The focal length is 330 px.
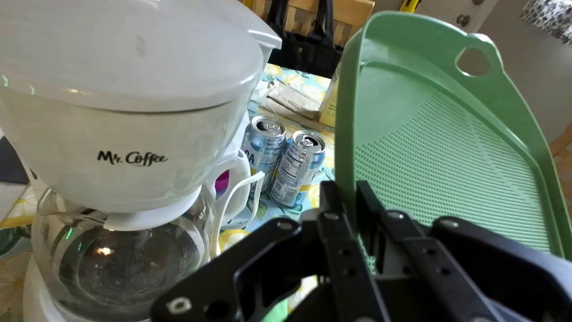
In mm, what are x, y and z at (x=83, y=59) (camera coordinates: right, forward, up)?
(-88, 142, 45)

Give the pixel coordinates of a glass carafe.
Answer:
(121,268)

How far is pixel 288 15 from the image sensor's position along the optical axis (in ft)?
3.720

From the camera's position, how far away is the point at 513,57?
1.704m

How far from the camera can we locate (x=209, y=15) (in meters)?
0.221

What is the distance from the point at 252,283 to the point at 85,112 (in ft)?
0.336

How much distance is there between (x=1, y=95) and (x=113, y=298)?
213mm

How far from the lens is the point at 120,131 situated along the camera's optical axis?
0.149 meters

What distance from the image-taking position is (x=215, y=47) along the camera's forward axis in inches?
7.34

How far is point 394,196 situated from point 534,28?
6.272 ft

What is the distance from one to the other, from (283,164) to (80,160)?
36.3cm

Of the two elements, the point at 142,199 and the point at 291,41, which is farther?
the point at 291,41

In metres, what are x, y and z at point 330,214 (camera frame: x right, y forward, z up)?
(0.017, 0.128, -0.020)

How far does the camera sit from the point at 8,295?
0.332m

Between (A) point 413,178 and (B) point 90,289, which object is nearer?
(A) point 413,178

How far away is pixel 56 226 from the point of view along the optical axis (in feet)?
0.816

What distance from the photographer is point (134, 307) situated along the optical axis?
29.5 centimetres
